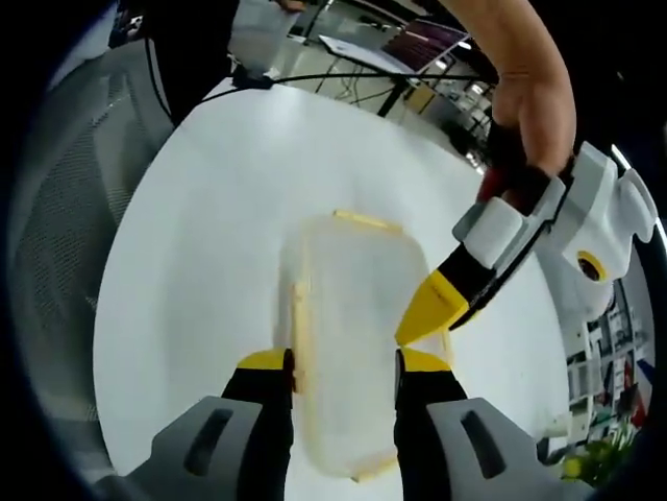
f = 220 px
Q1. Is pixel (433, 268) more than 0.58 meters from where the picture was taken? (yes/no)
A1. No

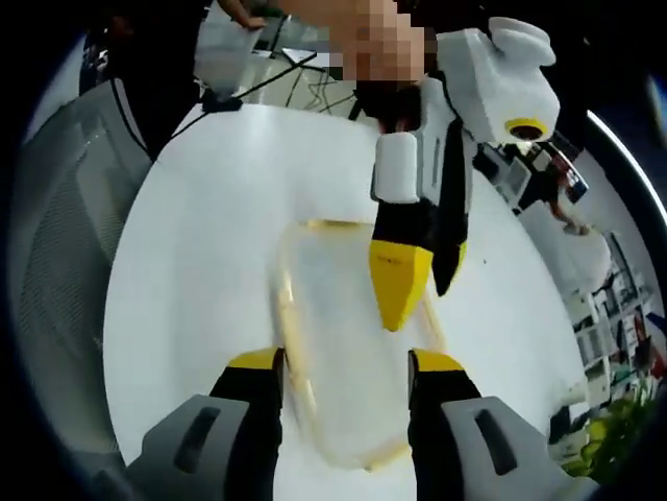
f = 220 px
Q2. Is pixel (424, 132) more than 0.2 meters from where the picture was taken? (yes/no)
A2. No

